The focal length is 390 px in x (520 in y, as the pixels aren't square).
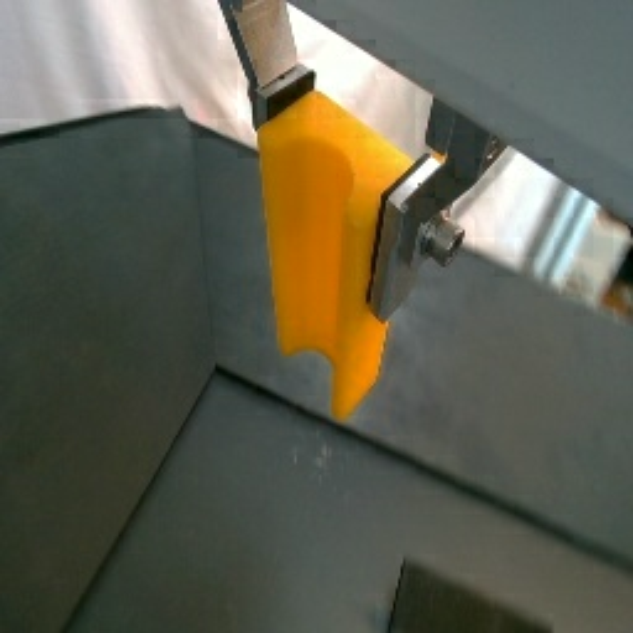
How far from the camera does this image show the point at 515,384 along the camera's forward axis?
43.6 cm

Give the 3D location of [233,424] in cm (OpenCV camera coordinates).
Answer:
(-7.5, 7.8, 38.6)

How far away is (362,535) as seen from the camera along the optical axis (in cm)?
34.4

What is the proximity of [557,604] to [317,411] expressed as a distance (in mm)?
260

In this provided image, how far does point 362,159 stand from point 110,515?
25.9 centimetres

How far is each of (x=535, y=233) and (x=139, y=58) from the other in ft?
1.894

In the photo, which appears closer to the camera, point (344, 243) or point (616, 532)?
point (344, 243)

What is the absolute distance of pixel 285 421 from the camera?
1.343ft

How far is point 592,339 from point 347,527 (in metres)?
0.342

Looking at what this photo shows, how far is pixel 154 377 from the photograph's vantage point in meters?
0.336

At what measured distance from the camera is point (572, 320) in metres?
0.457

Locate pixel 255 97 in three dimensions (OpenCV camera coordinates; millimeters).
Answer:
(-18, -56, 129)

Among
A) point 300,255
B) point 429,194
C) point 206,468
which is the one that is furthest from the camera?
point 206,468

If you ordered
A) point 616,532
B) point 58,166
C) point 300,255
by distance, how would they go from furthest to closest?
point 616,532 > point 58,166 > point 300,255

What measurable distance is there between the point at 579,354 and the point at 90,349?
506 mm

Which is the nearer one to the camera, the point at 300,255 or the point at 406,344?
the point at 300,255

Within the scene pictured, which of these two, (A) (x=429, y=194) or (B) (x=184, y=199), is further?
(B) (x=184, y=199)

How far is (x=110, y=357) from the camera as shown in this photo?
298 mm

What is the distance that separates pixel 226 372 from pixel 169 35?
1.157 feet

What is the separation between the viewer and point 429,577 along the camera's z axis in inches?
11.51

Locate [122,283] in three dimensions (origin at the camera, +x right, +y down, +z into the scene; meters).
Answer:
(-0.158, -0.023, 0.325)

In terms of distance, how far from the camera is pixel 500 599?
13.40 inches

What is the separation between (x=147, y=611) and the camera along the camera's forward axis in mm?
255
